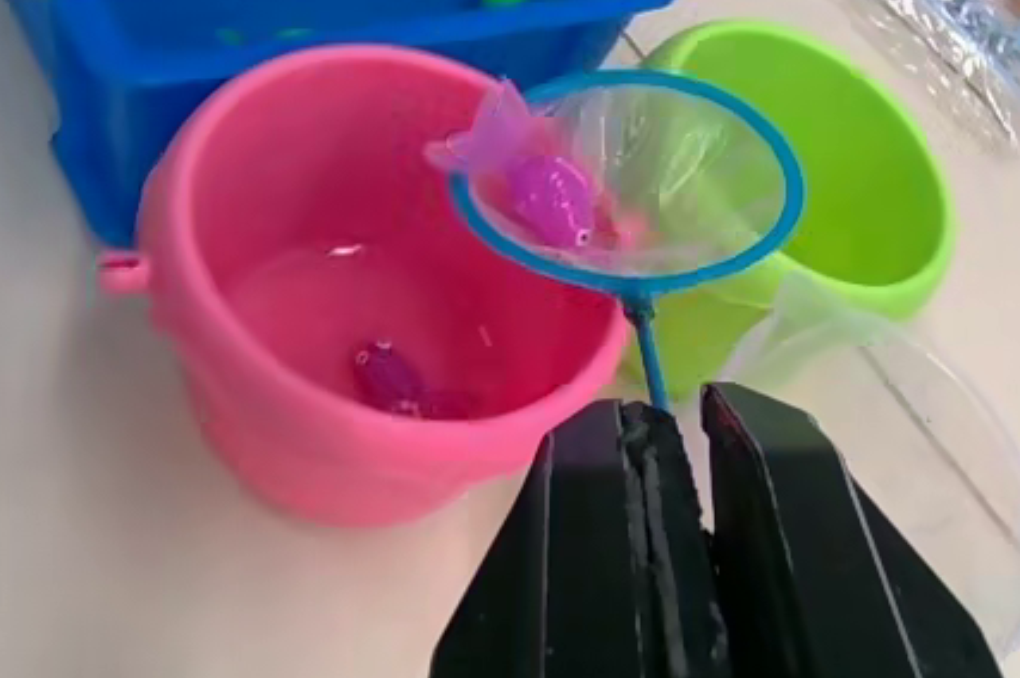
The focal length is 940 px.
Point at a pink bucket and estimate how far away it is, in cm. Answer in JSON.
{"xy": [304, 237], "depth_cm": 25.2}
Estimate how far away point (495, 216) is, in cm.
18.7
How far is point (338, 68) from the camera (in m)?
0.205
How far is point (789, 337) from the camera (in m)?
0.242
